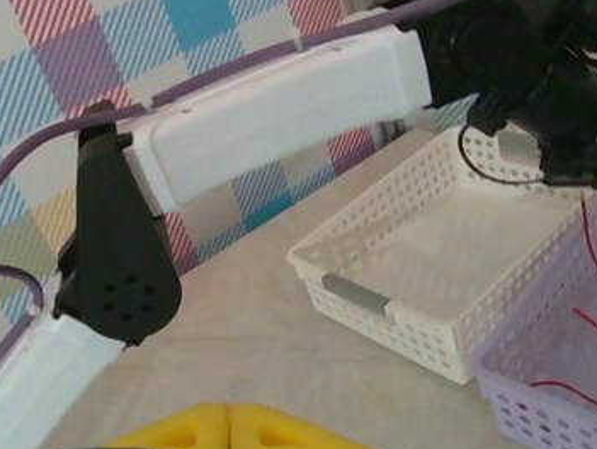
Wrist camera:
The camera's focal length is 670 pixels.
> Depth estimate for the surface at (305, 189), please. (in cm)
About 103.3 centimeters from the camera.
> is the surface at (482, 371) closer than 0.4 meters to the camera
nope
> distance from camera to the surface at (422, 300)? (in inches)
It's 28.0 inches away.
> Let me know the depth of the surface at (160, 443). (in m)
Depth: 0.082 meters.
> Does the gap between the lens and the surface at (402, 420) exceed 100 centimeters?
nope
